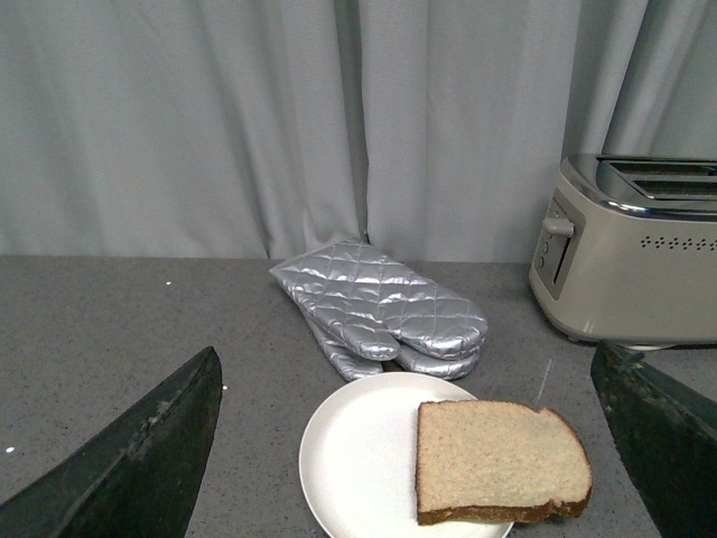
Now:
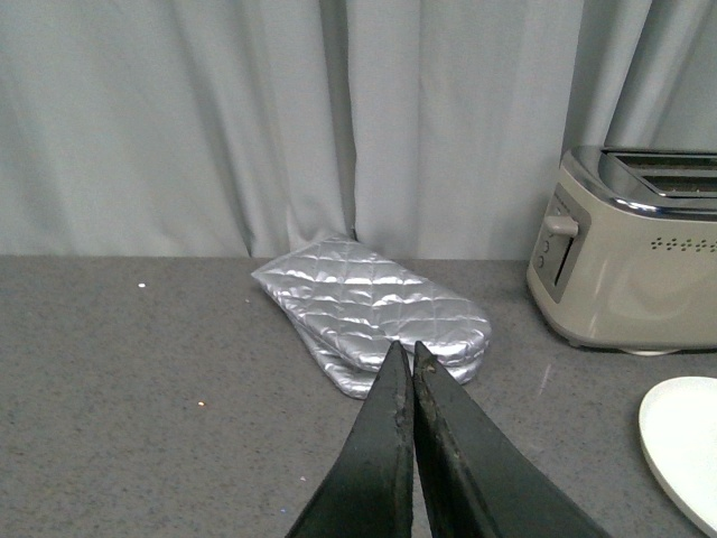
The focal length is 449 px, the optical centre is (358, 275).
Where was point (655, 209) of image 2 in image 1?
[645, 210]
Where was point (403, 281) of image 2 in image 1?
[410, 282]
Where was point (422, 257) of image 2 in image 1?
[431, 259]
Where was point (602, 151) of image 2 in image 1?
[597, 159]
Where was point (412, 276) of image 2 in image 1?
[418, 277]
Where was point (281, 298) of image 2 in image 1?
[295, 293]
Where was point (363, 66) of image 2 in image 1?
[375, 81]
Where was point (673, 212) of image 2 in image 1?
[661, 212]
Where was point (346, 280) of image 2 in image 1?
[356, 279]
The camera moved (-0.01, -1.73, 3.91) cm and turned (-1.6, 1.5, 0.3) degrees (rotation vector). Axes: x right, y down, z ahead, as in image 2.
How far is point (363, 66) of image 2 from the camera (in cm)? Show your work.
Match in image 1: (375, 81)
Lens distortion: small
With the camera's turn undone = (375, 81) rotated by (1.6, -1.5, -0.3) degrees = (362, 66)
Disparity in x = 362 - 363 = -1 px, too small to triangulate
Depth by eye ~ 48.2 cm
